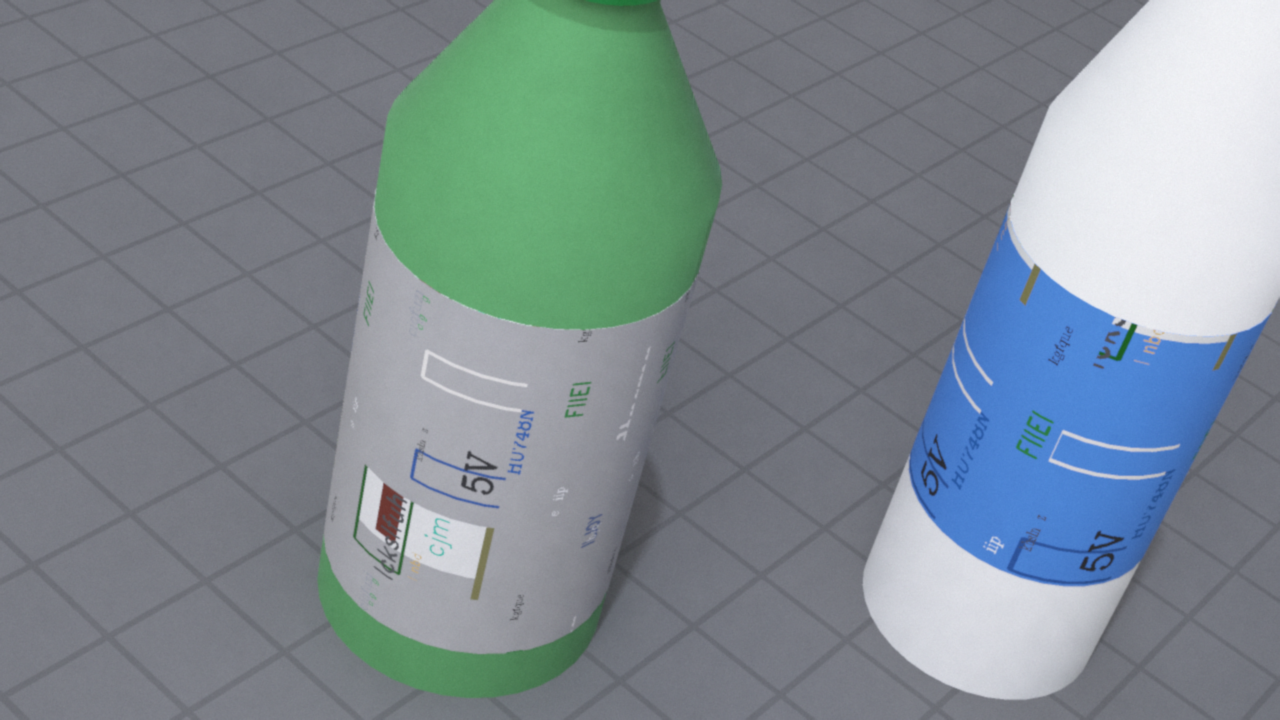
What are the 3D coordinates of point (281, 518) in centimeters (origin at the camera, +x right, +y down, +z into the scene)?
(-8.6, 3.8, 47.1)

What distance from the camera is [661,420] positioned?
52.7cm

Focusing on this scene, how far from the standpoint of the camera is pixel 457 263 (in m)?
0.37

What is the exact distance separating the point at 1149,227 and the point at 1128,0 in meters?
0.42

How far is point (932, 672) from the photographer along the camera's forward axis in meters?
0.47

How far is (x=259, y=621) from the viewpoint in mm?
445

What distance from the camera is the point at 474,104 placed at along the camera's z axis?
363 millimetres

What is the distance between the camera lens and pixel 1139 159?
388 millimetres

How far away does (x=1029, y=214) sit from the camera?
413 mm

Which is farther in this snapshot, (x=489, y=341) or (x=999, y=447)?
(x=999, y=447)

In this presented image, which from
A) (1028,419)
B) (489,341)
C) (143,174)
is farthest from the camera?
(143,174)

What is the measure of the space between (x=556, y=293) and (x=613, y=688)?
0.399 feet

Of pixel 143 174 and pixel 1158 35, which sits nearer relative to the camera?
pixel 1158 35

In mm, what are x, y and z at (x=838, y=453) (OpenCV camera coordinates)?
(54, 25, 532)

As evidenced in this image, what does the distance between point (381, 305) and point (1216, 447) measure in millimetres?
285

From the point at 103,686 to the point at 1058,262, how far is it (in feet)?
0.72

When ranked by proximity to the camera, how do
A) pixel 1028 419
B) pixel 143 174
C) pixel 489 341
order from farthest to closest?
pixel 143 174 → pixel 1028 419 → pixel 489 341

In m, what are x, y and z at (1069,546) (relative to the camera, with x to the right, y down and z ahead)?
(0.096, 0.042, 0.442)

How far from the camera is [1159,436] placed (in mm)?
422

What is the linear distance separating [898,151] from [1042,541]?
24.4 cm

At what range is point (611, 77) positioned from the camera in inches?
14.09

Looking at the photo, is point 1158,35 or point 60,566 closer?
point 1158,35

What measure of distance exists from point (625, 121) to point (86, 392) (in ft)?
0.64
